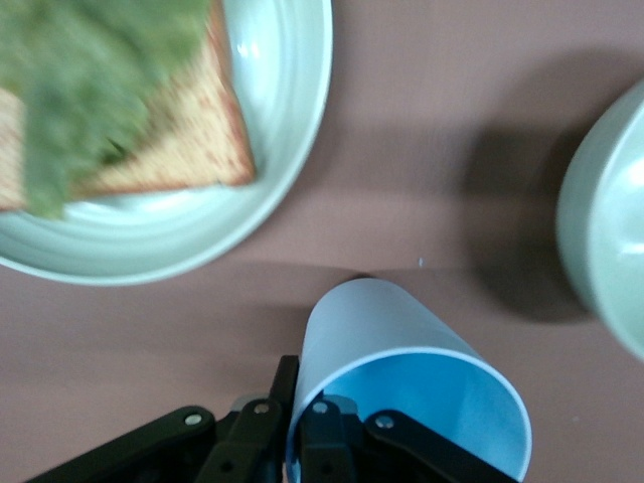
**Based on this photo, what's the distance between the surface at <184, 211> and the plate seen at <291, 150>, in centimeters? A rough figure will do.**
6 centimeters

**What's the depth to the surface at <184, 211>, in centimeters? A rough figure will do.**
18 centimeters

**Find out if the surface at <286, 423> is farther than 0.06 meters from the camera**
yes

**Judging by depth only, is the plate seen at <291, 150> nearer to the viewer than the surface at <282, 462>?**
no

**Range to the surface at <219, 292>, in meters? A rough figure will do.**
0.20 meters

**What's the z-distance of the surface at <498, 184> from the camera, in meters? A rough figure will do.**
0.19 meters

